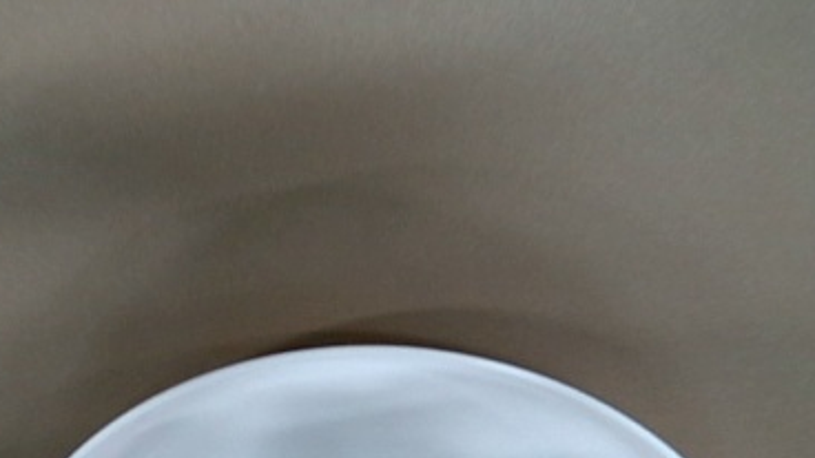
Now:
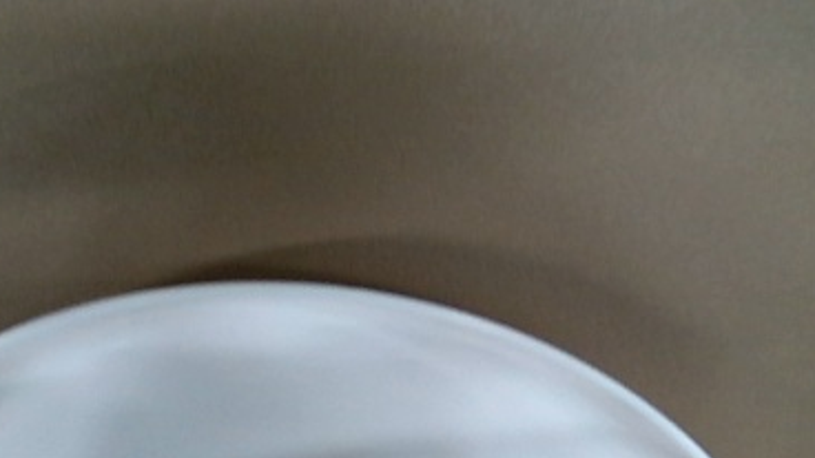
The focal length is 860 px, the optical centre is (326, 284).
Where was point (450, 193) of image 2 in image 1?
[487, 273]
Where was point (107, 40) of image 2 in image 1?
[235, 174]
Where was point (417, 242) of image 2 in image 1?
[463, 310]
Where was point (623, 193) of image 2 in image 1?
[616, 269]
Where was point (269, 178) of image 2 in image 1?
[353, 267]
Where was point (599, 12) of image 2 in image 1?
[589, 141]
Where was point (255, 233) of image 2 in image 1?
[343, 307]
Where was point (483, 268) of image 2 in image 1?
[514, 327]
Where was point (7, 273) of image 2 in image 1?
[161, 341]
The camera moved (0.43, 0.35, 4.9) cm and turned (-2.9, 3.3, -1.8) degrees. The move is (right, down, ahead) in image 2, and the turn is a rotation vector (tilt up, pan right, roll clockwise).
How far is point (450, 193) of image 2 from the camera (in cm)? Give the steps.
Same point in image 1: (487, 273)
Lens distortion: small
With the camera's turn undone = (487, 273) rotated by (2.9, -3.3, 1.8) degrees = (437, 234)
Shift in y = 234 - 193 = 41 px
Pixels from centre = 234 - 284 = -50 px
Depth = (focal length * move down - pixels from centre * move ahead) / shift = (860 * 0.35 - (-50) * 4.9) / 41 = (301 - (-245)) / 41 = 546 / 41 = 13.3 cm
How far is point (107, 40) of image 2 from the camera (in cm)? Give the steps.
Same point in image 1: (235, 174)
Lens distortion: small
With the camera's turn undone = (235, 174) rotated by (2.9, -3.3, 1.8) degrees = (188, 125)
Shift in y = 125 - 40 = 85 px
Pixels from centre = 125 - 284 = -159 px
Depth = (focal length * move down - pixels from centre * move ahead) / shift = (860 * 0.35 - (-159) * 4.9) / 85 = (301 - (-779.1)) / 85 = 1080.1 / 85 = 12.7 cm
